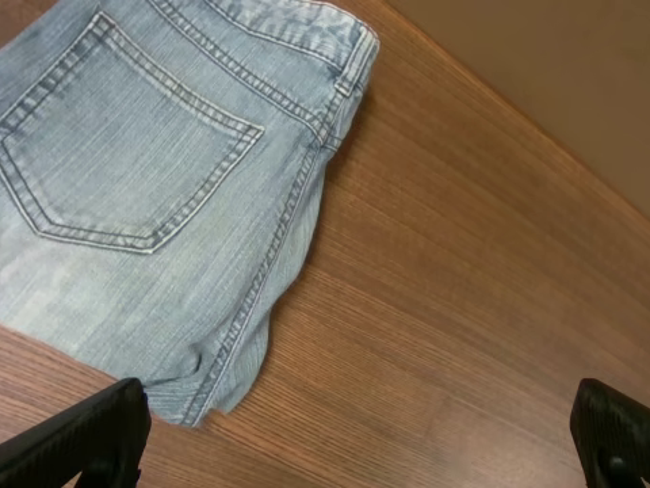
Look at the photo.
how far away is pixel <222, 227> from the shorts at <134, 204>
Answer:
57 millimeters.
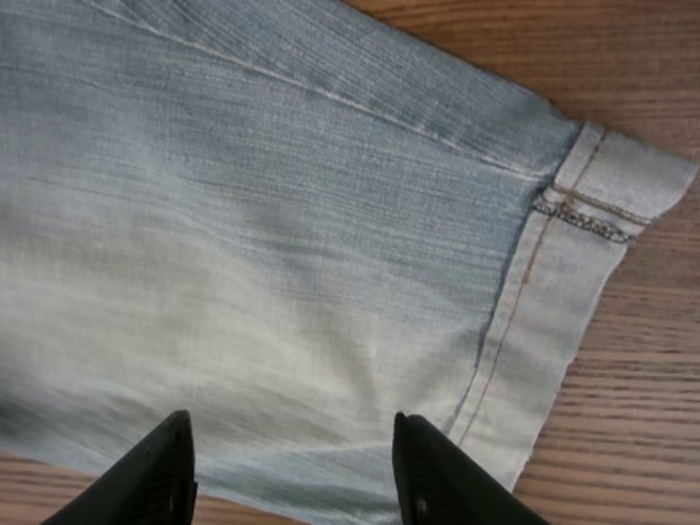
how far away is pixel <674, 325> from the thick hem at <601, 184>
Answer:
63 millimeters.
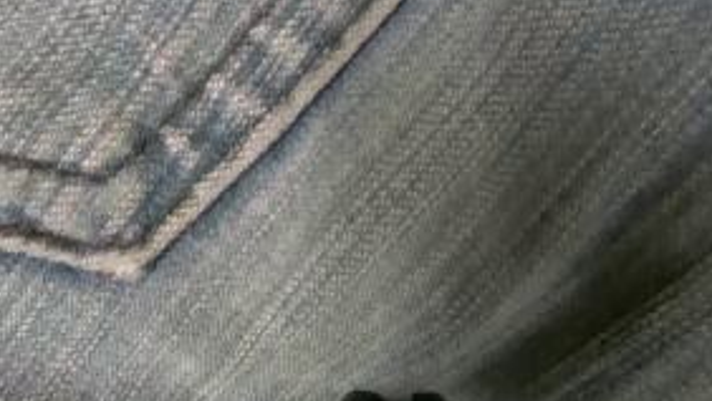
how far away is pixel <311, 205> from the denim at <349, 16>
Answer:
20 millimeters.
